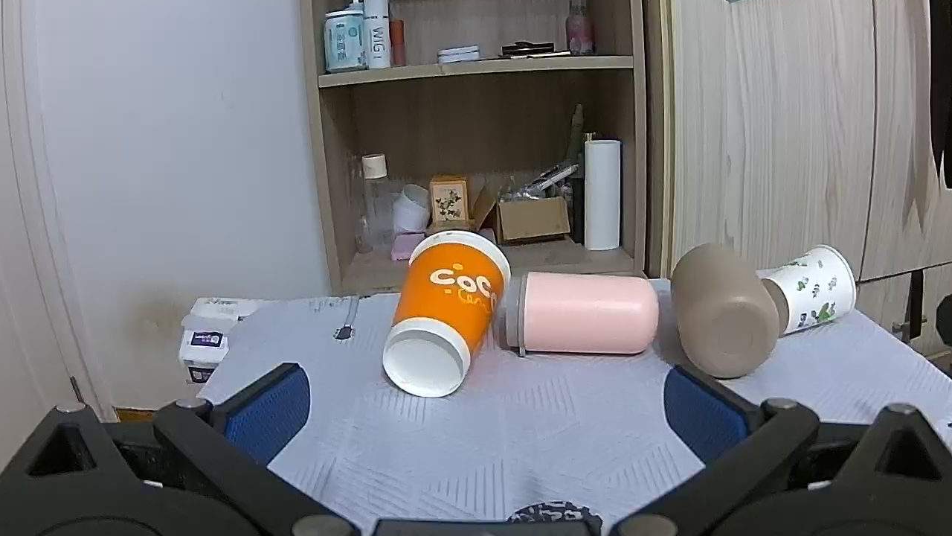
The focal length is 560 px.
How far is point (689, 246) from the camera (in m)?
0.775
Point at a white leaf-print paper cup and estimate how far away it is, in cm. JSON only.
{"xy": [814, 288], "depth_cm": 40.4}
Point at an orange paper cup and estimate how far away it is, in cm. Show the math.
Pixel: (455, 281)
Endpoints: (401, 294), (485, 332)
Size in pixels = sqrt((485 - 401)^2 + (332 - 294)^2) = 92 px
Actual size: about 6.8 cm
Distance from the camera = focal length * actual size / size in pixels = 560 * 6.8 / 92 = 41.4 cm
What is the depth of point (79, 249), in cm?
114.5
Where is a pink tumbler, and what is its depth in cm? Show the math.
Pixel: (550, 312)
Endpoints: (503, 312), (658, 314)
Size in pixels = sqrt((658 - 503)^2 + (314 - 312)^2) = 155 px
Actual size: about 11.8 cm
Distance from the camera = focal length * actual size / size in pixels = 560 * 11.8 / 155 = 42.6 cm
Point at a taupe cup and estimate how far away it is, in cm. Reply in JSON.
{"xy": [727, 318], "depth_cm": 35.3}
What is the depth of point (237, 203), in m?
1.144
